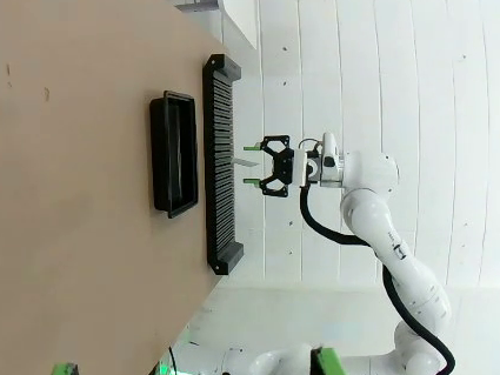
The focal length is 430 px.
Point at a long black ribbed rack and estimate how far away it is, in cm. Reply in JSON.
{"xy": [221, 69], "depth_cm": 84.7}
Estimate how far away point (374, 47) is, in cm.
181.1
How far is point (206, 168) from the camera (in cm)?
88.0
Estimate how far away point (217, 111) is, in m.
0.883
